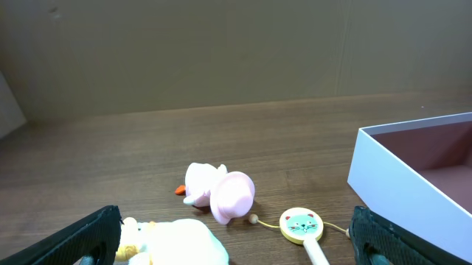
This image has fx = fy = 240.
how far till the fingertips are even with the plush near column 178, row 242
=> Approximately 3.0 in.
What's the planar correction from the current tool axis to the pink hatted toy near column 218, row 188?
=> Move 0.8 in to the left and 4.3 in down.
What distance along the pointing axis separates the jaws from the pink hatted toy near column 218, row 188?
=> 6.0 in forward.
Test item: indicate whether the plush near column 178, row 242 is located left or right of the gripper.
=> Hmm, left.
